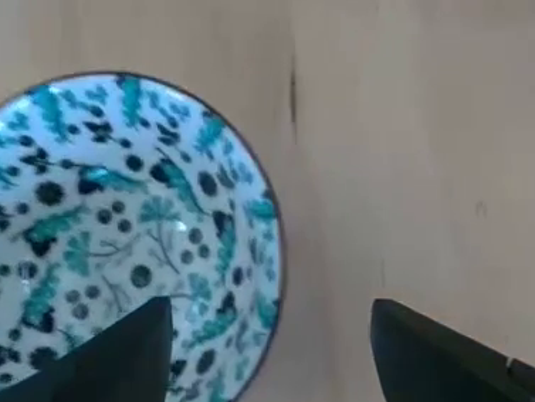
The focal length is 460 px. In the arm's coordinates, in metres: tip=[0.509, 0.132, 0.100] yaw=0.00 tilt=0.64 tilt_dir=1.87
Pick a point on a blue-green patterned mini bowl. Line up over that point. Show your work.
Blue-green patterned mini bowl: pixel (85, 257)
Spot straight below the gripper: (293, 338)
Error right in the picture: about -0.068 m
Error up in the picture: about 0.027 m
Picture right, in the arm's axes = (cos(yaw), sin(yaw)) = (cos(0.00), sin(0.00)) = (1.000, 0.000)
Picture up, in the arm's axes = (-sin(yaw), cos(yaw)) = (0.000, 1.000)
Move = error right * picture right + error up * picture up = -0.068 * (1.000, 0.000) + 0.027 * (0.000, 1.000) = (-0.068, 0.027) m
Goal = tip + move = (0.509, 0.132) + (-0.068, 0.027) = (0.441, 0.159) m
Distance to move = sqrt((-0.068)^2 + 0.027^2) = 0.073 m
Lined up to begin with (within 0.02 m)? 0.073 >= 0.02, so no
